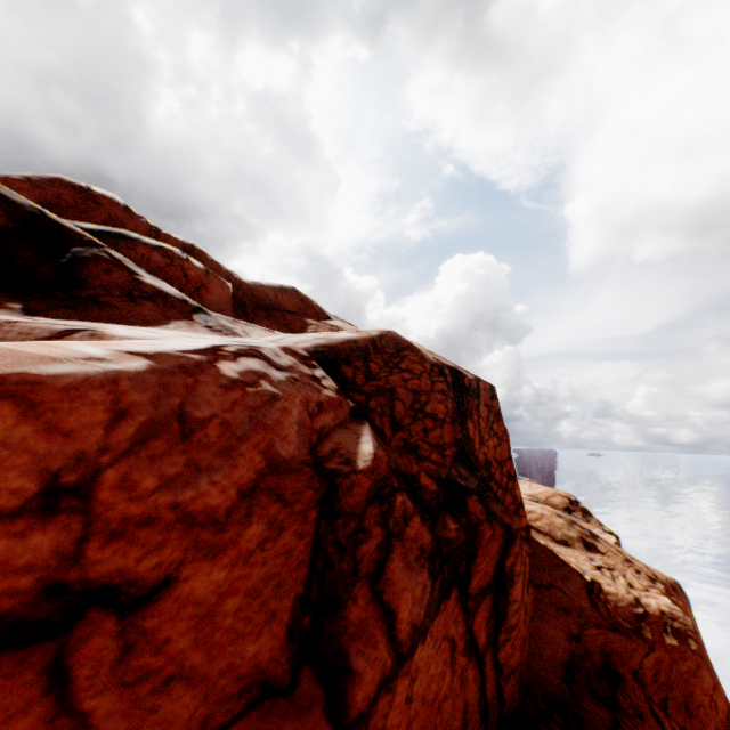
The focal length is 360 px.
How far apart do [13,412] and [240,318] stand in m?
17.6

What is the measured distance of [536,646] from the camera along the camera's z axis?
9.13 metres

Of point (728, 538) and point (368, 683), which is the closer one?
point (368, 683)

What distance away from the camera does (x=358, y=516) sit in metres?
5.23

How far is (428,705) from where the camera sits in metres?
5.22

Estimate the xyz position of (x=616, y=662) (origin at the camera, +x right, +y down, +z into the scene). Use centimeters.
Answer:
(667, 788, 968)

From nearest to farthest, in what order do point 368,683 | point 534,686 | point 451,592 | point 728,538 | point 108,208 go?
point 368,683 → point 451,592 → point 534,686 → point 108,208 → point 728,538

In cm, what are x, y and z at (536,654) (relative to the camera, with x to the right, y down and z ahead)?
(424, 714, 901)

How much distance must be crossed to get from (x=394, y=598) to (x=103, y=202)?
66.7ft

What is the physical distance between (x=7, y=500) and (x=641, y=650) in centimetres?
1392

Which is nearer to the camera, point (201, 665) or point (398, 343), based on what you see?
point (201, 665)

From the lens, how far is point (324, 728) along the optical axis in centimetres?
399

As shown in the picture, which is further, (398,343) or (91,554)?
(398,343)

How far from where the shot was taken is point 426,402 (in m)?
8.09

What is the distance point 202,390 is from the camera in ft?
13.6

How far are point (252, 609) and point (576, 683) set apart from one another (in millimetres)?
9477

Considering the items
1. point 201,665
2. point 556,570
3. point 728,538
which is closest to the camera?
point 201,665

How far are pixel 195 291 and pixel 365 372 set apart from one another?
11914 millimetres

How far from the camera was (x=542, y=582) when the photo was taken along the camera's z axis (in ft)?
35.2

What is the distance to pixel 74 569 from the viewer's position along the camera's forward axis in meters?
3.13

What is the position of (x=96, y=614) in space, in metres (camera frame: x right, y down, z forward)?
(-2.42, 2.25, 3.29)

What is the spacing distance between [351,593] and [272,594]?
1.13 m

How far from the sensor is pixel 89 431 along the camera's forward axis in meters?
3.20
